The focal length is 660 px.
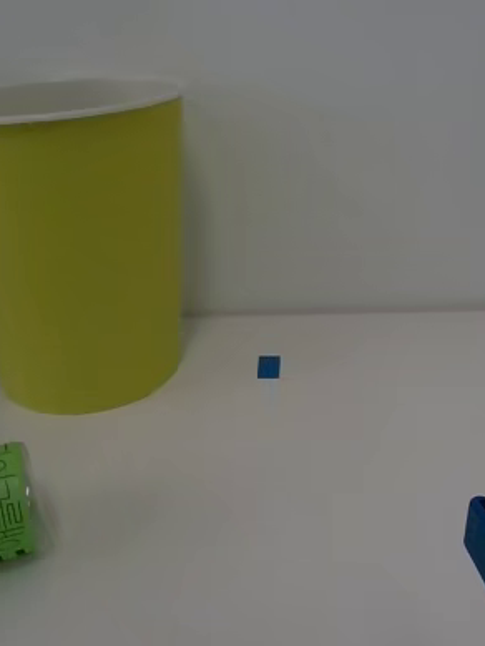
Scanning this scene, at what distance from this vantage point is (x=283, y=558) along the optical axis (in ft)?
1.215

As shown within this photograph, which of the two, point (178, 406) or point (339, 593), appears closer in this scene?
point (339, 593)

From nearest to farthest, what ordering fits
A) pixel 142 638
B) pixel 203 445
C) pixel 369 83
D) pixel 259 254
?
pixel 142 638 < pixel 203 445 < pixel 369 83 < pixel 259 254

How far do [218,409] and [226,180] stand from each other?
0.218 metres

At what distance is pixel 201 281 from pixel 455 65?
0.967 ft

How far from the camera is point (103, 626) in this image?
0.331 meters

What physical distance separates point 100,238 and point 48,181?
5.2cm

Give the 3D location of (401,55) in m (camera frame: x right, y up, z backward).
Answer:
(0.132, 0.222, -0.549)

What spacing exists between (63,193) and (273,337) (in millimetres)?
262

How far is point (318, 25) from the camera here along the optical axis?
0.539 metres

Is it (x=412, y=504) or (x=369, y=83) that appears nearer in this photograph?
(x=412, y=504)

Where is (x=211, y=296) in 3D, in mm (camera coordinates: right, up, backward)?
(-31, 26, -653)

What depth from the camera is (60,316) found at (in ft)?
1.514

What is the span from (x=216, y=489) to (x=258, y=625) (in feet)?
0.357

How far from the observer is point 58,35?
0.546 meters

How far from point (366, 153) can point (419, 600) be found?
38.5 centimetres

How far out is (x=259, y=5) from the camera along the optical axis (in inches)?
20.98

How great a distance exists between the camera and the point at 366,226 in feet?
2.025

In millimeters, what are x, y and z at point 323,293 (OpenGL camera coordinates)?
(79, 29, -648)

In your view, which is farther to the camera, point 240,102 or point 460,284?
point 460,284

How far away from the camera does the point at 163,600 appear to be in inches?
13.61

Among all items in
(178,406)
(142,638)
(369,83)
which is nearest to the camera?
(142,638)

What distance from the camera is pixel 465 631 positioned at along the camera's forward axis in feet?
1.062
